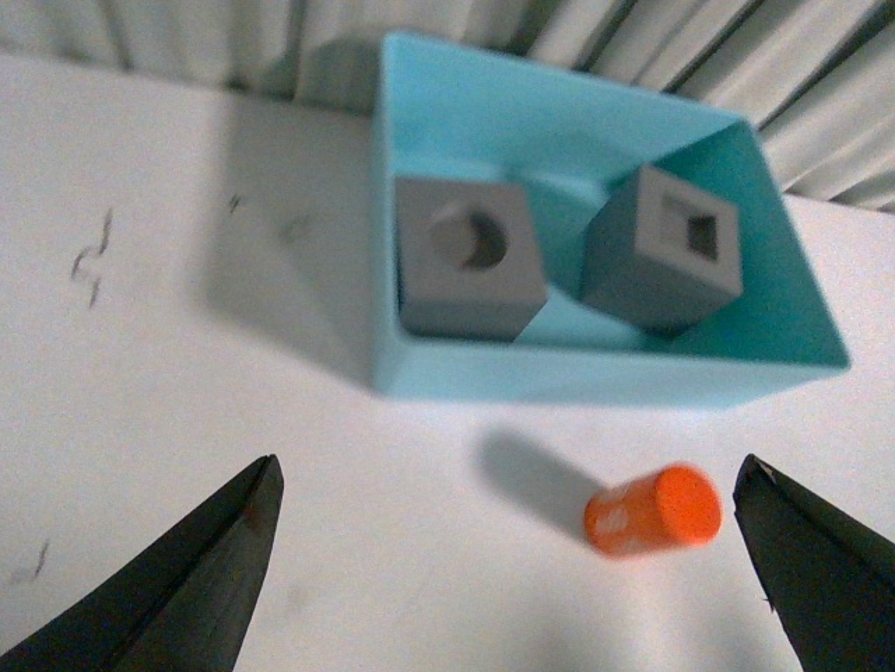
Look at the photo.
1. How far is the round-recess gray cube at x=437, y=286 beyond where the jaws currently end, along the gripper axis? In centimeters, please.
21.9 centimeters
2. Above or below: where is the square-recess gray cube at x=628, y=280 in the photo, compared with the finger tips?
Above
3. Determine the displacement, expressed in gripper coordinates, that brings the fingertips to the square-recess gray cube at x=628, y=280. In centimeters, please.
Right by 12.5 centimeters, down by 9.6 centimeters, forward by 30.2 centimeters
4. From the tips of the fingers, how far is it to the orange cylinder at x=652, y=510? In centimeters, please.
24.4 centimeters
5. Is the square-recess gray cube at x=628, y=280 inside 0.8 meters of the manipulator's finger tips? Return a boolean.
True
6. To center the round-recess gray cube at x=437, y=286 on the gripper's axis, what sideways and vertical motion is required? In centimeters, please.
Left by 1.4 centimeters, down by 6.3 centimeters
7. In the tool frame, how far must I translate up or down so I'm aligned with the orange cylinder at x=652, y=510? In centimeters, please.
Down by 16.6 centimeters
